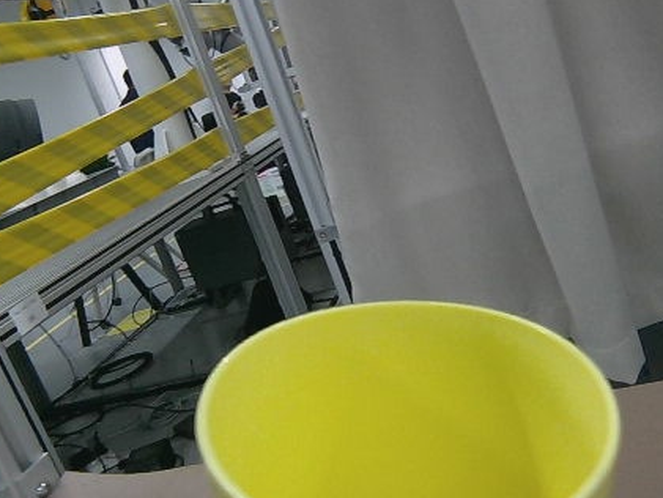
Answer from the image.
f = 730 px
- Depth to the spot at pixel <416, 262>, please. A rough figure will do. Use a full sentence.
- The spot at pixel <416, 262> lies at roughly 98 cm from the camera.
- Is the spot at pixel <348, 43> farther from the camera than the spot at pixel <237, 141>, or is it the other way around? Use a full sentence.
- Of the spot at pixel <348, 43> and the spot at pixel <237, 141>, the one farther from the camera is the spot at pixel <237, 141>.
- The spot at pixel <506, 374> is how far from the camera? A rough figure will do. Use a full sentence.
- The depth of the spot at pixel <506, 374> is 15 cm.
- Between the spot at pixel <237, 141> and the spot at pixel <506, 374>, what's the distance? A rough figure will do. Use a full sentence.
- The actual distance between the spot at pixel <237, 141> and the spot at pixel <506, 374> is close to 221 cm.
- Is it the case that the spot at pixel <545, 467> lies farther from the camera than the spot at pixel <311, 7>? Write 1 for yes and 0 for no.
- 0
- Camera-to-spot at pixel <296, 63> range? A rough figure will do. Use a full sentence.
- The camera sees the spot at pixel <296, 63> at a depth of 92 cm.
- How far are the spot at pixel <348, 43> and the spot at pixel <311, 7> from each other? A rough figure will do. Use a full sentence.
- A straight line from the spot at pixel <348, 43> to the spot at pixel <311, 7> would be 6 cm long.
